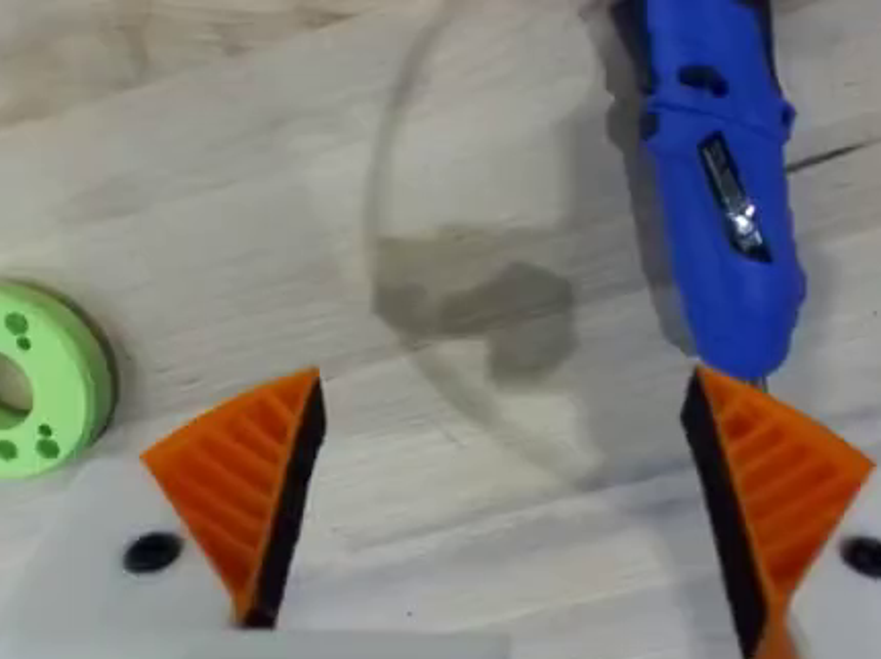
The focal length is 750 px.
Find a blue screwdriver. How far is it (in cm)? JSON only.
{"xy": [718, 113], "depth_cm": 26.3}
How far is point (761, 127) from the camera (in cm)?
26.6
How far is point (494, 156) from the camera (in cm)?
30.9
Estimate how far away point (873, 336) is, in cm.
32.6
